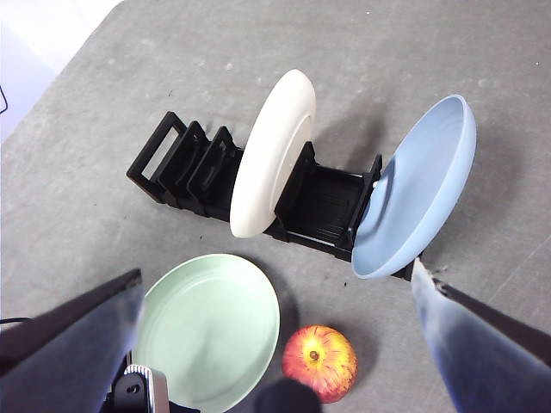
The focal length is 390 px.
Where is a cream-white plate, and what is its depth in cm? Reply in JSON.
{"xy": [271, 155], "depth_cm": 34.8}
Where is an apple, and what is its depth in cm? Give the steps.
Location: (318, 362)
Edges: (291, 338), (353, 384)
Size in pixels = √((353 - 291)² + (384 - 338)²) = 77 px
Actual size ≈ 7.2 cm
Distance = focal length × actual size / size in pixels = 390 × 7.2 / 77 = 36.5 cm
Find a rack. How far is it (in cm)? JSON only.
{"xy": [318, 202], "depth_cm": 51.4}
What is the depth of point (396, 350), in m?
0.407
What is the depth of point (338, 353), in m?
0.364
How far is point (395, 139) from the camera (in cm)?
53.6
